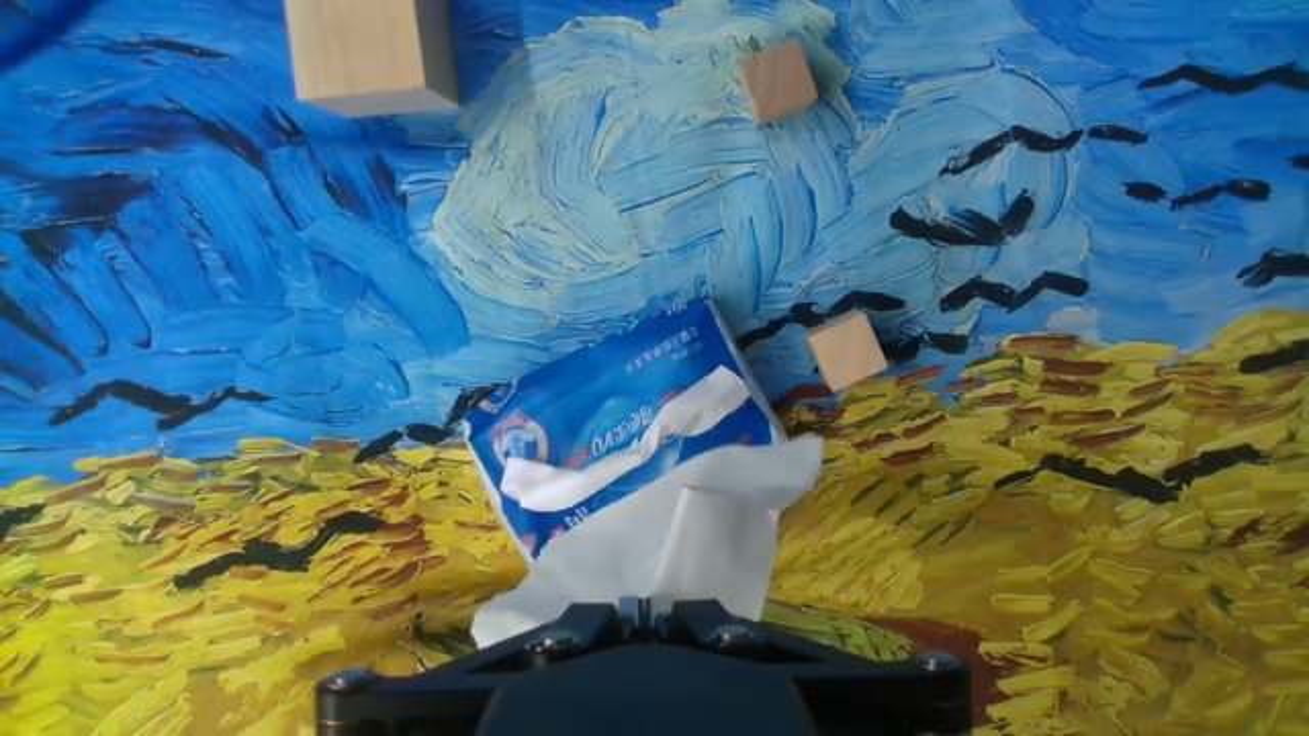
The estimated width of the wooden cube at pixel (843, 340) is 3.0 cm.
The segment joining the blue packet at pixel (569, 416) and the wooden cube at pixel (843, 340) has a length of 13.8 cm.
